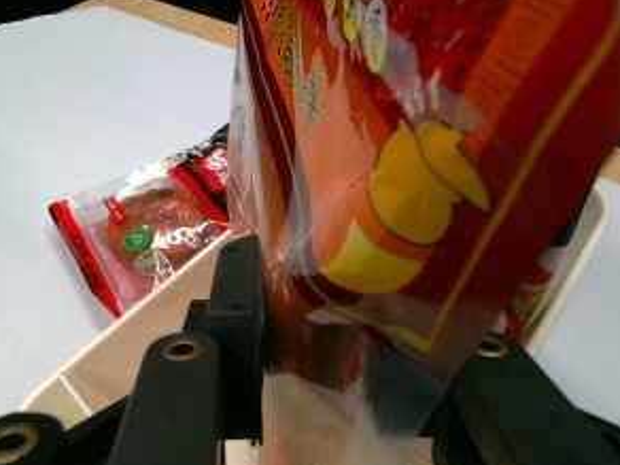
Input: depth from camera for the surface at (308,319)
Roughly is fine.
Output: About 7 cm.
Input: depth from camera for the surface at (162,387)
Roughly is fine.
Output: About 6 cm.
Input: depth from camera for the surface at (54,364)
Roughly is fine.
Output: About 24 cm.
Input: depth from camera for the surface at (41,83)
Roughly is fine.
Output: About 44 cm.
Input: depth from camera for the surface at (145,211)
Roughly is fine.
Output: About 29 cm.
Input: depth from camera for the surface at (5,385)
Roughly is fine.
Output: About 23 cm.
